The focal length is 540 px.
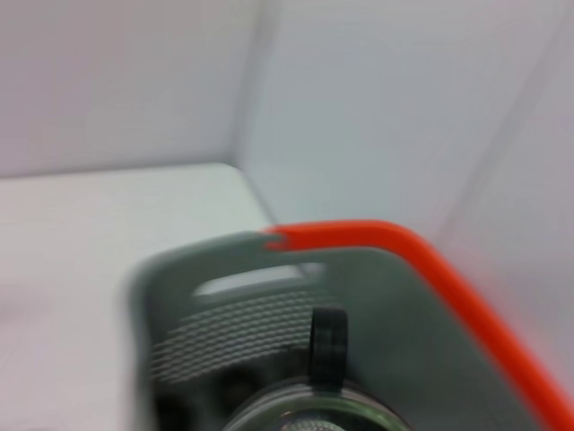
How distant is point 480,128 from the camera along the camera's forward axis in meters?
0.421

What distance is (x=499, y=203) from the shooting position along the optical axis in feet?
1.355

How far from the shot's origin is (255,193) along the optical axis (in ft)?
2.553

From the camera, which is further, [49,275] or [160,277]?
[49,275]

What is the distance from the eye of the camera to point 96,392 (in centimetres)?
50.0

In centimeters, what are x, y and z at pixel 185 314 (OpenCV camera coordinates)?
(-8.8, 7.9, 44.4)

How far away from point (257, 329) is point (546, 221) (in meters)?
0.264

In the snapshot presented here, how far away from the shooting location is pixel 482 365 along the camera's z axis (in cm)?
41.3

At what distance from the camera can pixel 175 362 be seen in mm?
482

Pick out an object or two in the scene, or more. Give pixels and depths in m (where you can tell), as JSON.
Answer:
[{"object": "teacup", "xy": [309, 409]}, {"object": "storage bin", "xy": [270, 314], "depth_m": 0.500}]

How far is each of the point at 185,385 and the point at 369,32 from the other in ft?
1.234

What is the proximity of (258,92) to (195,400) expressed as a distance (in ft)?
1.332

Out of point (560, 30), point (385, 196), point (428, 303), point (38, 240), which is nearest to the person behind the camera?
point (560, 30)

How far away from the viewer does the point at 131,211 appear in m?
0.694

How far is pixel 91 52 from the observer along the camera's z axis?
2.054 ft

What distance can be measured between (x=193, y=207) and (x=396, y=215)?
313mm

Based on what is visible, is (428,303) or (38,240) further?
(38,240)

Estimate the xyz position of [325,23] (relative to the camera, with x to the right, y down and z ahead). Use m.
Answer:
(0.035, -0.207, 0.582)
